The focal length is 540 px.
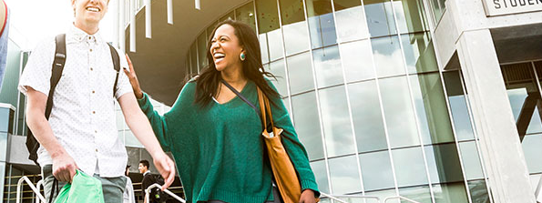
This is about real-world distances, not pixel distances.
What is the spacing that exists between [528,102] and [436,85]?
2.69 meters

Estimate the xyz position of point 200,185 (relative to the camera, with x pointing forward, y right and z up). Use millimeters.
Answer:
(2683, -334, -407)

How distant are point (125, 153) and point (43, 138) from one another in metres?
0.44

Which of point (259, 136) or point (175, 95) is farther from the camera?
point (175, 95)

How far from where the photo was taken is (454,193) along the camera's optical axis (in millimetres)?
13930

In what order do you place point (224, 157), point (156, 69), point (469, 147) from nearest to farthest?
point (224, 157), point (469, 147), point (156, 69)

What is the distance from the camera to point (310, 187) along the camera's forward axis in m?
2.73

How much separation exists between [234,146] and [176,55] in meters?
19.1

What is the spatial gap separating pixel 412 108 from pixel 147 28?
874cm

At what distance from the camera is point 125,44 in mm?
20317

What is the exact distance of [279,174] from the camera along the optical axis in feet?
8.88

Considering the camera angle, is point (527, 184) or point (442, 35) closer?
point (527, 184)

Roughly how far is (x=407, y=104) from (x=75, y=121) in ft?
43.7

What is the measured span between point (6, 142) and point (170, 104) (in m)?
6.89

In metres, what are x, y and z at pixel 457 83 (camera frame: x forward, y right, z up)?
(15.02, 5.38, 0.52)

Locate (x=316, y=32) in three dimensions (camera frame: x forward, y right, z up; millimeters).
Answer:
(16685, 1440, 2162)

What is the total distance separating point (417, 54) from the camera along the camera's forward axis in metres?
15.6

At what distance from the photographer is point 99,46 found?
2860mm

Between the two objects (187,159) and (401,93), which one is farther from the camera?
(401,93)

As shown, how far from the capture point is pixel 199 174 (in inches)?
108

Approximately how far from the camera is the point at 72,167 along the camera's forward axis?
228cm

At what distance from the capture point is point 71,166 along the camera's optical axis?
7.48 ft

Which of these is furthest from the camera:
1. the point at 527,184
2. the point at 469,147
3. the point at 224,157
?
the point at 469,147
